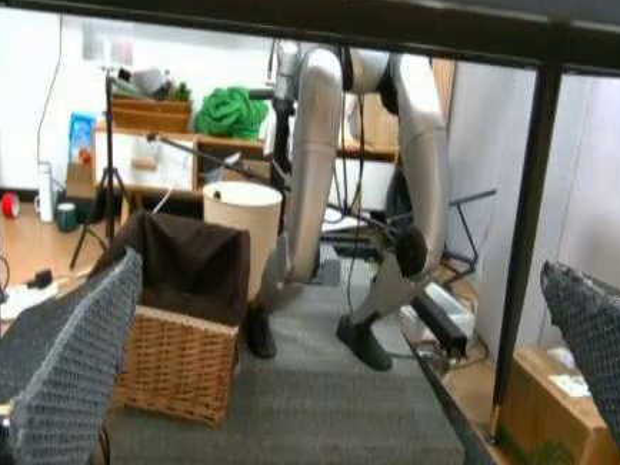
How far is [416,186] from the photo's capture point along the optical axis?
3.576 feet

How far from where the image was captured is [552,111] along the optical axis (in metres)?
0.97

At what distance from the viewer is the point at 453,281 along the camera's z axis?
2098 millimetres

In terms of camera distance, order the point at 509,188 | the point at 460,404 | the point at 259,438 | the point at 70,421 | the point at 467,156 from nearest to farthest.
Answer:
the point at 70,421, the point at 259,438, the point at 460,404, the point at 509,188, the point at 467,156

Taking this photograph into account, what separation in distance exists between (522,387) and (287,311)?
67.6 cm

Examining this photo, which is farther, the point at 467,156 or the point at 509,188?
the point at 467,156

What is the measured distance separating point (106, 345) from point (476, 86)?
2.23 m

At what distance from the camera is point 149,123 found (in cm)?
218.3

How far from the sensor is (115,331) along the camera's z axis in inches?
4.04

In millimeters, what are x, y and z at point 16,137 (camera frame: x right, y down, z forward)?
(-1543, -375, 2386)

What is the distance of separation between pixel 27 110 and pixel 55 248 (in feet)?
2.41

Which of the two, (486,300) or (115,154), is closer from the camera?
(486,300)

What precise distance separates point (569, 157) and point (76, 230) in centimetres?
206.6

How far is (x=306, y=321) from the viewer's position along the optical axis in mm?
1423

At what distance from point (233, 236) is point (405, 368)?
54.3cm

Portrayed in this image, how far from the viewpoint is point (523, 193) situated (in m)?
1.03

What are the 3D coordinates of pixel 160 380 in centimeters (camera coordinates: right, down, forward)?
(-31.6, 23.4, 96.2)

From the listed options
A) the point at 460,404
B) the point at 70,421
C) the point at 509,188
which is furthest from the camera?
the point at 509,188

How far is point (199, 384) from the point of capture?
95.6cm

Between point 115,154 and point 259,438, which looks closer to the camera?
point 259,438

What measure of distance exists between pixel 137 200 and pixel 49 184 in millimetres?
444

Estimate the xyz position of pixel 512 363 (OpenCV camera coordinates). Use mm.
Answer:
(508, 247, 1176)

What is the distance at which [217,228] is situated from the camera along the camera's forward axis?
129.3 cm
